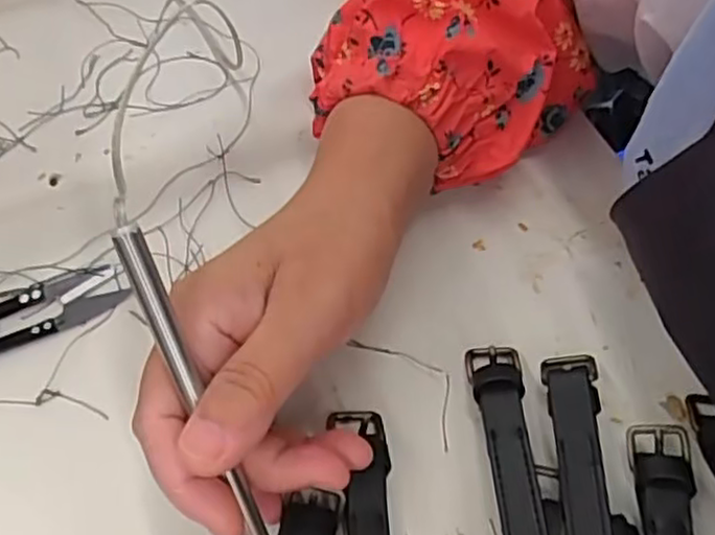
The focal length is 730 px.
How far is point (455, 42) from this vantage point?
290 mm

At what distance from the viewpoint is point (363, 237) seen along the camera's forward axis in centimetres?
25.1

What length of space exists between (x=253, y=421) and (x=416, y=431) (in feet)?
0.315

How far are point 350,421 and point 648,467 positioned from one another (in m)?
0.112

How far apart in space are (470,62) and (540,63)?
33 mm

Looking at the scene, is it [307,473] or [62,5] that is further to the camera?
[62,5]

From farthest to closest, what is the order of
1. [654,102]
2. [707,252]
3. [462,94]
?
[462,94] > [654,102] > [707,252]

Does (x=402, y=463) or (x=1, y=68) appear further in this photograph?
(x=1, y=68)

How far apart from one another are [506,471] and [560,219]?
0.129 m

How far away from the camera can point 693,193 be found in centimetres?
24.5

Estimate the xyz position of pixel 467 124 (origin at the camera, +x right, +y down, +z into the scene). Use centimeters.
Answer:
(4.6, -6.0, 30.6)

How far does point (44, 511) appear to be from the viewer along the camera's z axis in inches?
10.81

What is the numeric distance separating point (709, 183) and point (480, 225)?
0.383ft

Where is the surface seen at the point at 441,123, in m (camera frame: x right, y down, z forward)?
(0.034, -0.058, 0.294)

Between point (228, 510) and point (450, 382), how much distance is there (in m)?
0.113

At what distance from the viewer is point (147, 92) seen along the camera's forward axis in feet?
1.201

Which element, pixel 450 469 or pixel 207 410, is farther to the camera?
pixel 450 469

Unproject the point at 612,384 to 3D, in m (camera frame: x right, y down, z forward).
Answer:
(0.105, 0.048, 0.307)

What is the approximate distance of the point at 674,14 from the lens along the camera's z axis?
10.13 inches

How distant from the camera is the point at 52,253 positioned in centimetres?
31.9

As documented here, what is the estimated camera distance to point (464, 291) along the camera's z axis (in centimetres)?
32.5

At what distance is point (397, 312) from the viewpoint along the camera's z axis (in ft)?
1.043

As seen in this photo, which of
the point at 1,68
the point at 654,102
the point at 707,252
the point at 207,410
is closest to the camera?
the point at 207,410
